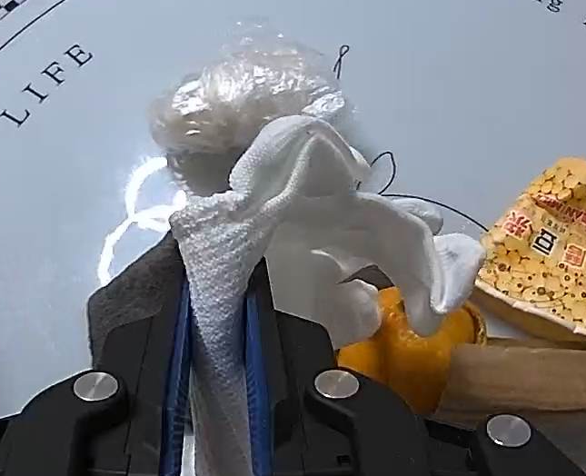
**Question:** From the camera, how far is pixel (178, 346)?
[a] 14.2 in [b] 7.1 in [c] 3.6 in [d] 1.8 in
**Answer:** [c]

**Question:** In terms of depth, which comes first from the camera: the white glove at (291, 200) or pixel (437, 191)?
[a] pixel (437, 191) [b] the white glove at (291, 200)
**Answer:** [b]

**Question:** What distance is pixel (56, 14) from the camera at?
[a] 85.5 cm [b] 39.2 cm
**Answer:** [b]

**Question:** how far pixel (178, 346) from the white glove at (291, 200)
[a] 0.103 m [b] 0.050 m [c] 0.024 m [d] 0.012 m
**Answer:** [b]

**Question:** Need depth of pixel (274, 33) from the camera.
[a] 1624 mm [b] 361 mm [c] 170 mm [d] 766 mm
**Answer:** [b]

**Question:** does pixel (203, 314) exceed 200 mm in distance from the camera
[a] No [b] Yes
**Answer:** [a]

